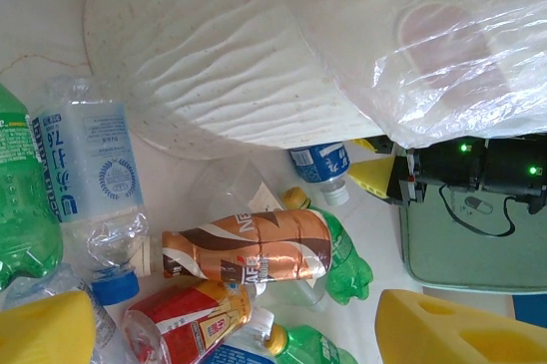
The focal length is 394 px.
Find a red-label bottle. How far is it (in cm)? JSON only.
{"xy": [188, 326], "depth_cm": 29.2}
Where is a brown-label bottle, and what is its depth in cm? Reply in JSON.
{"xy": [252, 249], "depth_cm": 30.6}
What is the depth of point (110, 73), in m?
0.311
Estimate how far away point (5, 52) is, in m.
0.285
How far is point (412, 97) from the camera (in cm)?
17.6
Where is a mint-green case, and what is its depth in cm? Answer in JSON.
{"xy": [468, 244], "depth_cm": 60.6}
